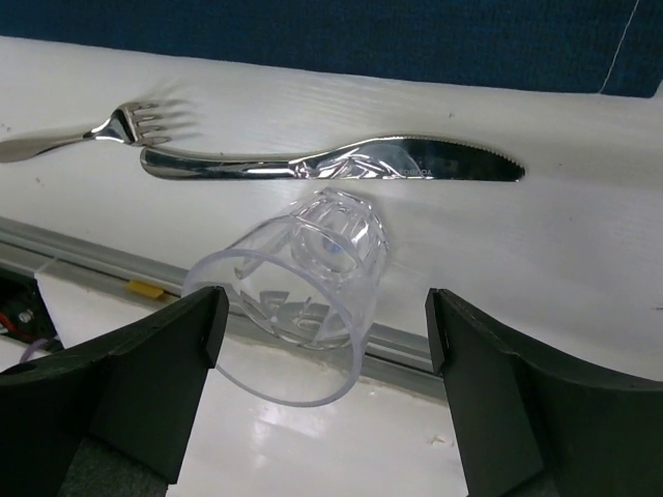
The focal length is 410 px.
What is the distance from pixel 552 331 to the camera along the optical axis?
0.226 m

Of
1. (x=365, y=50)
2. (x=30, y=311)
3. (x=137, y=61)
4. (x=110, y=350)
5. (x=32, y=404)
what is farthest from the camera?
(x=30, y=311)

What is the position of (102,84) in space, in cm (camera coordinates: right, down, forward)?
(-14.5, -9.8, 24.5)

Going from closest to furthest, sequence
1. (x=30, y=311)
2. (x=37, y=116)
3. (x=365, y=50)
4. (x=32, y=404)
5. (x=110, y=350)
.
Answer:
(x=32, y=404)
(x=110, y=350)
(x=365, y=50)
(x=37, y=116)
(x=30, y=311)

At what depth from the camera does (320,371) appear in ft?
0.969

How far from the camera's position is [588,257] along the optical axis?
20.0cm

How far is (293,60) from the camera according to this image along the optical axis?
0.648ft

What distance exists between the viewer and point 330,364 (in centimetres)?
29.4

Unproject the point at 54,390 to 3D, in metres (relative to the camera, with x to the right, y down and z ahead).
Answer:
(-0.047, 0.024, 0.067)

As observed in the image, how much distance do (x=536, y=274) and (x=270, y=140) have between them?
161mm

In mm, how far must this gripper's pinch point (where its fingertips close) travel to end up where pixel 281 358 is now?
172

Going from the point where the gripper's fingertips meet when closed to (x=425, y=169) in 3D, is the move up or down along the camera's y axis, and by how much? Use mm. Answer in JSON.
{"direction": "up", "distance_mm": 57}

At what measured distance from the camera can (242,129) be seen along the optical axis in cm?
22.9

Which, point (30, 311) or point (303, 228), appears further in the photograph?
point (30, 311)

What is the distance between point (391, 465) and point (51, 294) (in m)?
0.333

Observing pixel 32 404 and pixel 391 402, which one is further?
pixel 391 402

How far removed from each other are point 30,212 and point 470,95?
34.9 cm

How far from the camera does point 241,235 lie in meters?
0.267

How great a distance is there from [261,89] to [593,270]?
0.635 ft

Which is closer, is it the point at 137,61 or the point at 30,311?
the point at 137,61

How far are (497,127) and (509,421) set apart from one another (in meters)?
0.141

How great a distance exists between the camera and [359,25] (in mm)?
180

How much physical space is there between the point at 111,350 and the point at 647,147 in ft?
0.681

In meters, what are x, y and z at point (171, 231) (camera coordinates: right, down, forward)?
(-0.120, -0.010, 0.287)

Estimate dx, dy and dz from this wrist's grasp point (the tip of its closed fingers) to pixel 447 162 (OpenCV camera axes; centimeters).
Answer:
(5.8, -6.0, 4.9)

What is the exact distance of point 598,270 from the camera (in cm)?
20.1

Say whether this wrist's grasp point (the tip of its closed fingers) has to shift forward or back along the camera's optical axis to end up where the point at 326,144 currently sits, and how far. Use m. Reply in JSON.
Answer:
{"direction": "forward", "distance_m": 0.067}
